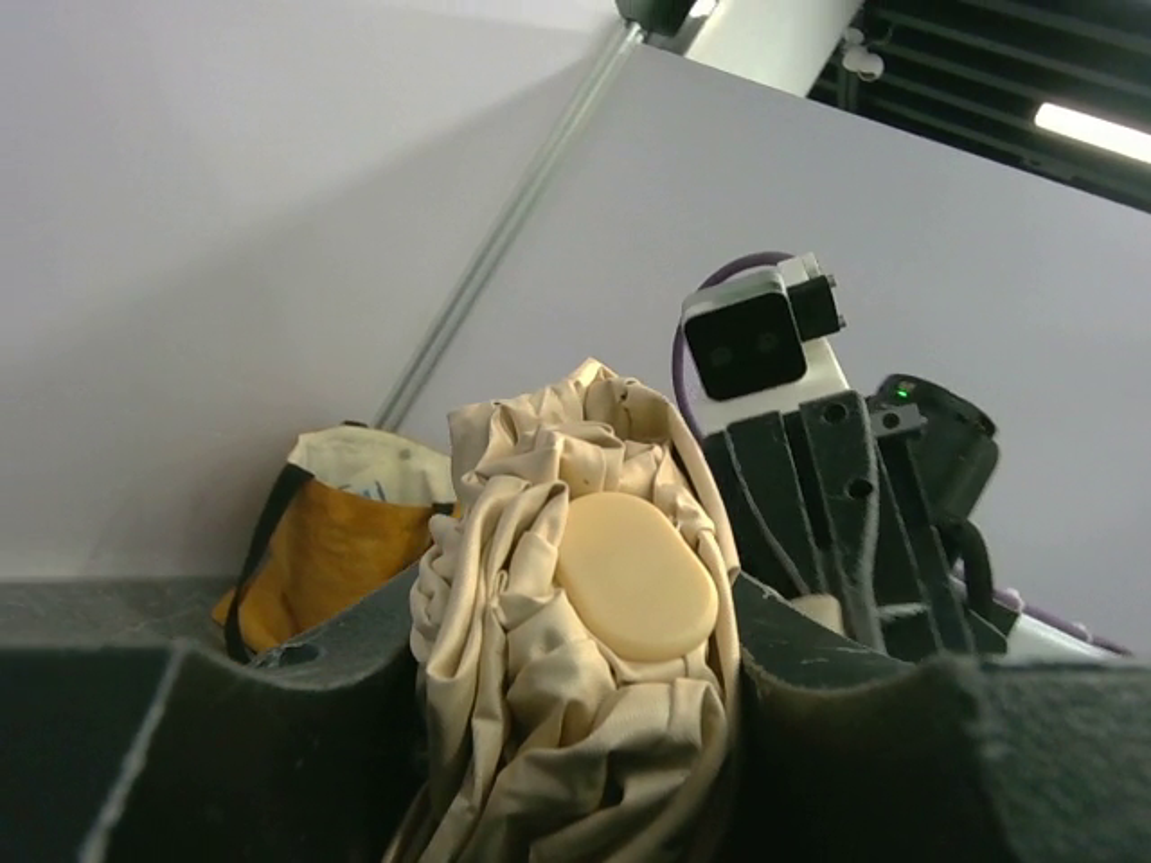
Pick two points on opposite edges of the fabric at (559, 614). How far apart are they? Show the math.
True size ≈ 4.0 cm
Edges: (412, 605), (734, 626)
Size in the image = √((734 − 412)² + (626 − 605)²) = 323 px
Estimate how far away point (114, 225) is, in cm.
59.1
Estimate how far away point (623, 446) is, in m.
0.105
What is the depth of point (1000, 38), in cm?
204.9
